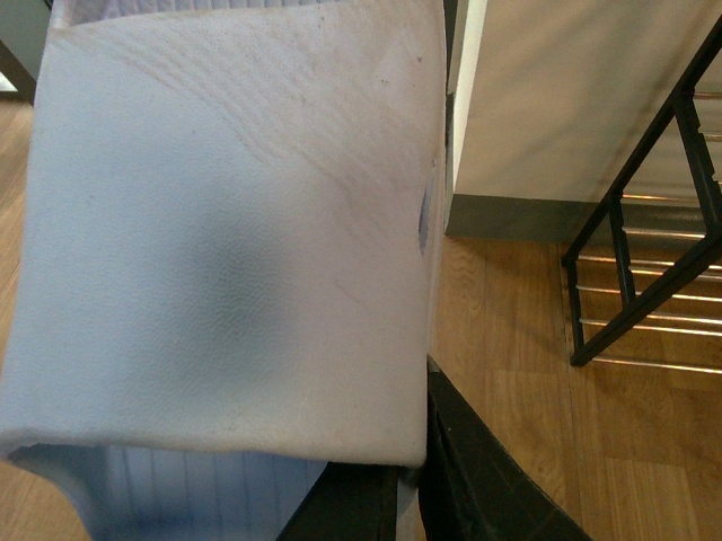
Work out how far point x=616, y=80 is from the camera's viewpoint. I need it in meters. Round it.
0.48m.
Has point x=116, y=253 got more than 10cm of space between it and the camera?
No.
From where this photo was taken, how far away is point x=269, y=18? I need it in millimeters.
69mm.
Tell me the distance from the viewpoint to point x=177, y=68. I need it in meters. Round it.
0.07m.
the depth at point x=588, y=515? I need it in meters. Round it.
0.54m.
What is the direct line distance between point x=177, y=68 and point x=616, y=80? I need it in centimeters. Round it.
54cm.
